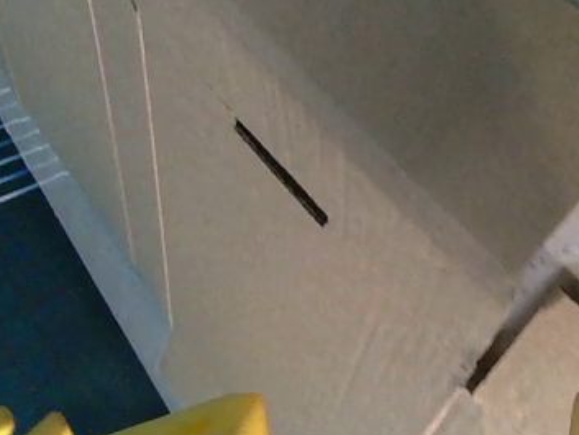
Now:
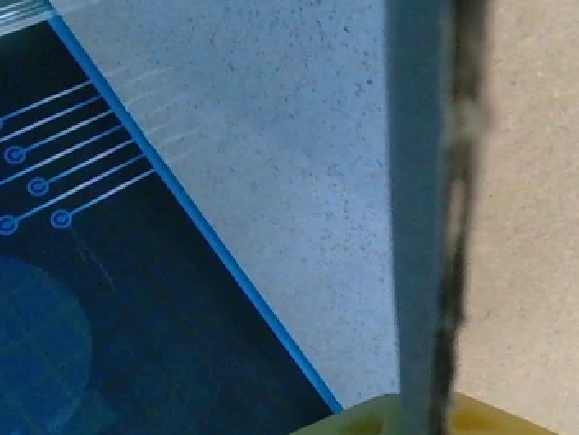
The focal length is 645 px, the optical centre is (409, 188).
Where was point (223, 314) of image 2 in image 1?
[86, 324]
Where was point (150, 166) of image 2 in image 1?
[33, 181]
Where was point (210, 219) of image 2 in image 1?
[71, 241]
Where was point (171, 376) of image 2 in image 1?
[26, 378]
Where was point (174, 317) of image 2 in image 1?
[37, 324]
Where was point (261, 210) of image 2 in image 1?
[95, 247]
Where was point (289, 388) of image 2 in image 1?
[140, 397]
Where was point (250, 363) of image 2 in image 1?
[105, 372]
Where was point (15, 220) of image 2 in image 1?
out of view
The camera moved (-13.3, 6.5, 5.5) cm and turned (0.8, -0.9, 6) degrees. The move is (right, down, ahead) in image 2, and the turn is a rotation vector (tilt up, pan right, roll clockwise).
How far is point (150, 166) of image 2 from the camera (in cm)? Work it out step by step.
In image 1: (33, 181)
Lens distortion: small
Without the rotation = (33, 181) rotated by (-0.8, 0.9, -6) degrees = (48, 228)
Parallax in x = 48 - 150 = -102 px
Pixels from centre = 48 - 409 = -361 px
Depth = (focal length * move right - pixels from centre * move ahead) / parallax = (645 * (-13.3) - (-361) * 5.5) / (-102) = (-8578.5 - (-1985.5)) / (-102) = -6593 / (-102) = 64.6 cm
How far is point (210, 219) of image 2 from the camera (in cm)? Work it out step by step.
In image 1: (71, 241)
Lens distortion: small
Without the rotation = (71, 241) rotated by (-0.8, 0.9, -6) degrees = (91, 284)
Parallax in x = 91 - 210 = -119 px
Pixels from centre = 91 - 409 = -318 px
Depth = (focal length * move right - pixels from centre * move ahead) / parallax = (645 * (-13.3) - (-318) * 5.5) / (-119) = (-8578.5 - (-1749)) / (-119) = -6829.5 / (-119) = 57.4 cm
